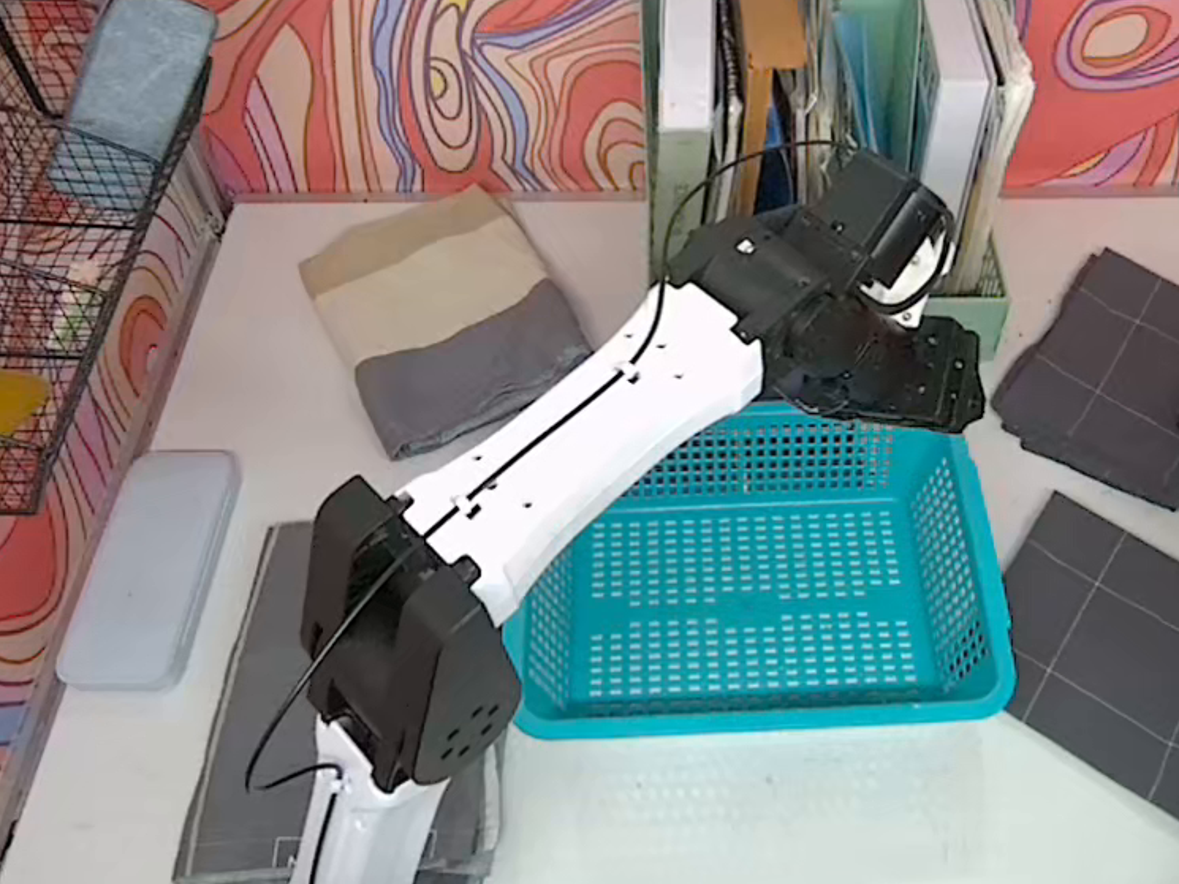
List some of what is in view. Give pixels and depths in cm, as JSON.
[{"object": "grey blue sponge block", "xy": [146, 57], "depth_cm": 82.2}]
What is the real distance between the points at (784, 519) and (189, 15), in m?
0.605
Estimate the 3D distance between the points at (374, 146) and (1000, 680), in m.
0.816
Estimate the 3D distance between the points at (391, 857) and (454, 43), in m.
0.759
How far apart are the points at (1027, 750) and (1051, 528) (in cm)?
18.3
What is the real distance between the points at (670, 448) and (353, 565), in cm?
15.6
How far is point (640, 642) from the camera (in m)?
0.919
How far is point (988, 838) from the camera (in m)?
0.838
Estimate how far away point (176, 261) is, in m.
1.218
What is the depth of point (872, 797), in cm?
84.8
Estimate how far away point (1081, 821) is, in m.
0.836
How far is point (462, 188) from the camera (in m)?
1.208
